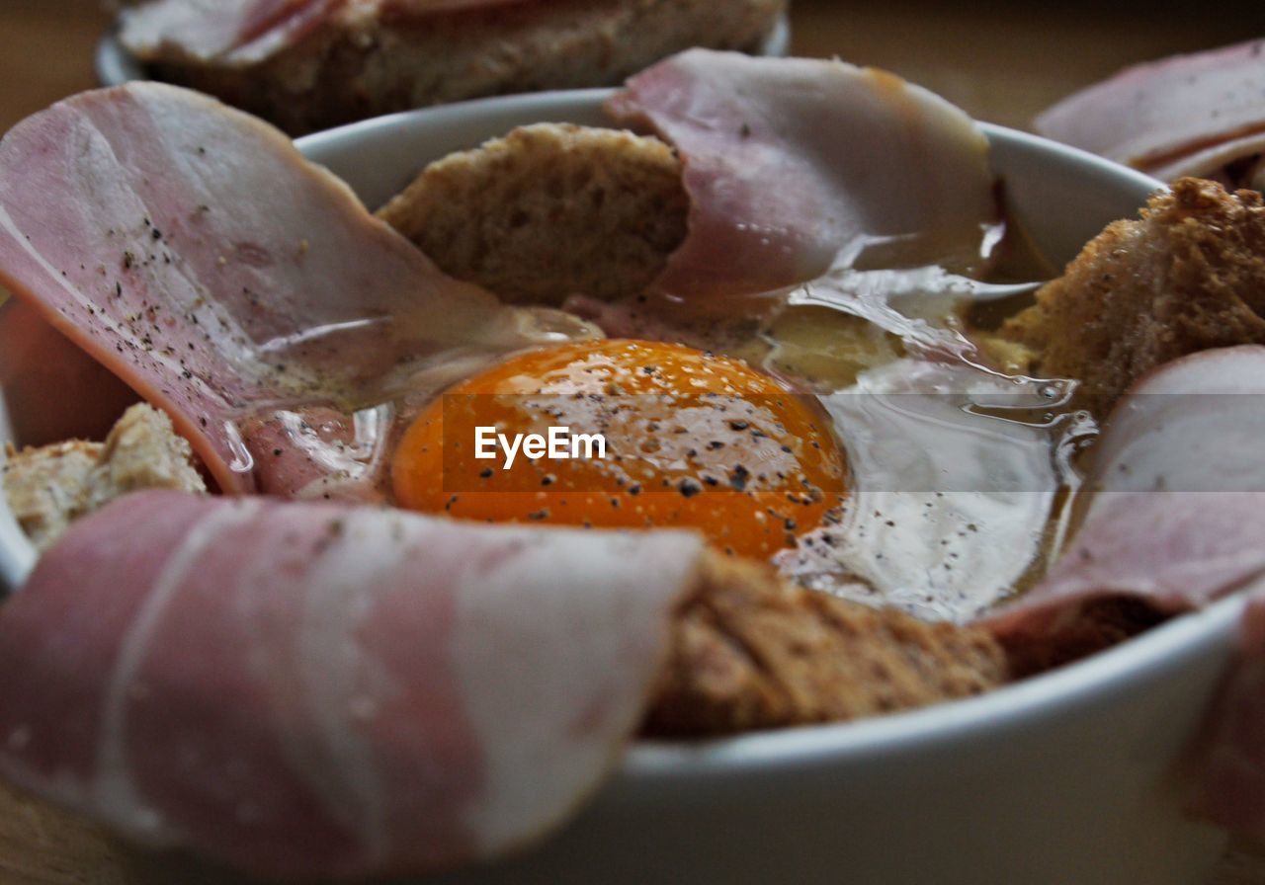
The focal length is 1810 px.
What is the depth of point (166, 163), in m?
0.20
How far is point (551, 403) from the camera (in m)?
0.19
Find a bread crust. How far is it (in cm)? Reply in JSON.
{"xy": [550, 212], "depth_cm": 21.9}
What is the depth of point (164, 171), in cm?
20.3
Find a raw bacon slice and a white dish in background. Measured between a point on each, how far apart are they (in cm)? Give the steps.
Raw bacon slice: pixel (808, 167), depth ≈ 22.4 cm
White dish in background: pixel (127, 64), depth ≈ 26.9 cm
Gap in the image plane ≈ 9.9 cm
Depth gap = 26.9 - 22.4 = 4.5 cm
Straight-line distance = sqrt(gap in the image plane^2 + depth gap^2) = sqrt(9.9^2 + 4.5^2) = 10.9 cm
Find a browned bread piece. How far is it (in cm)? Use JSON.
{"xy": [804, 658], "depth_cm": 14.4}
